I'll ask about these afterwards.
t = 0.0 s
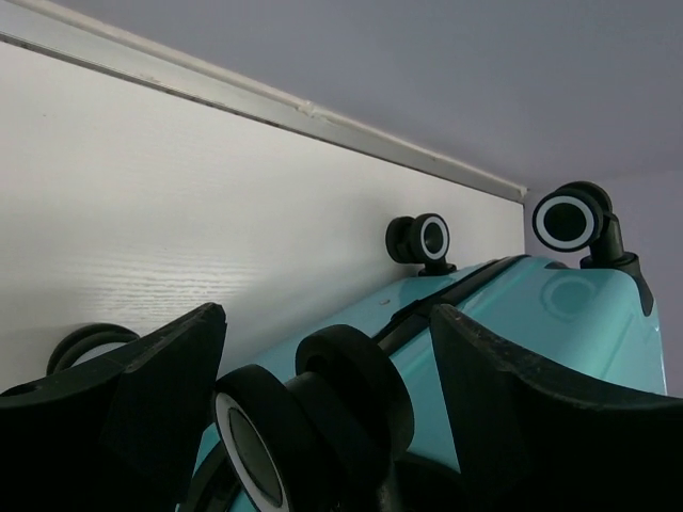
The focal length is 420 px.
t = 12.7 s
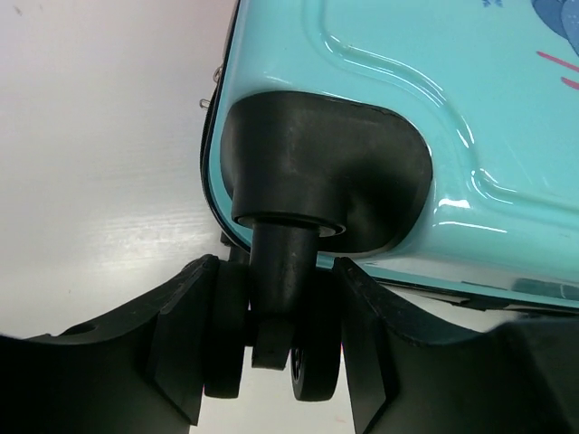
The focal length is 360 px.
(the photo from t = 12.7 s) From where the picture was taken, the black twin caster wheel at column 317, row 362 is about 12.3 cm away.
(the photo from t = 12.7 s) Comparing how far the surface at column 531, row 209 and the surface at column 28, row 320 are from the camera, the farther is the surface at column 28, row 320.
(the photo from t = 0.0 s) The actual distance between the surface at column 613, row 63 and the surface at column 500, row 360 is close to 34.9 cm.
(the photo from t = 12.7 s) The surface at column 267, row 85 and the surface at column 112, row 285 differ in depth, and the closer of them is the surface at column 267, row 85.
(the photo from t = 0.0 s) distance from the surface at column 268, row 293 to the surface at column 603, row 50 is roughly 31.9 cm
